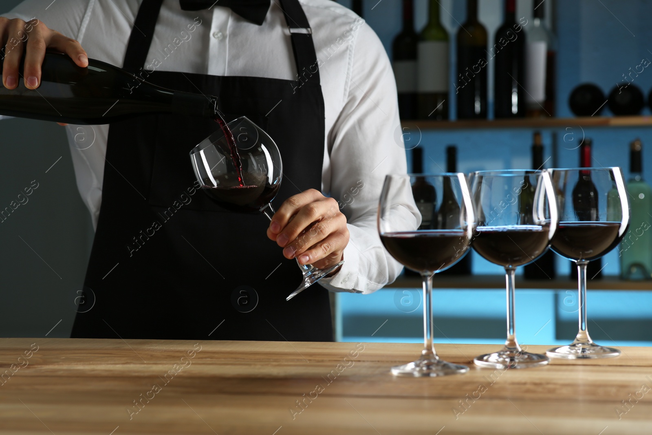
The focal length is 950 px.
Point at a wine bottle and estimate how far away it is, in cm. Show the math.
Position in the image: (547, 257)
Endpoints: (536, 132), (540, 278)
Apparent span = √((540 - 536)² + (278 - 132)²) = 146 px
True span ≈ 31.2 cm
Distance from the camera = focal length × true span / apparent span = 950 × 31.2 / 146 = 203.0 cm
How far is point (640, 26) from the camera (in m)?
2.084
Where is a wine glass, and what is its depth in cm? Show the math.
Position in the image: (427, 244)
Endpoints: (425, 175), (429, 375)
Apparent span = √((429 - 425)² + (375 - 175)²) = 200 px
True span ≈ 18.2 cm
Distance from the camera = focal length × true span / apparent span = 950 × 18.2 / 200 = 86.5 cm
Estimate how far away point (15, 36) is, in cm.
110.1
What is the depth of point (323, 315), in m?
1.457
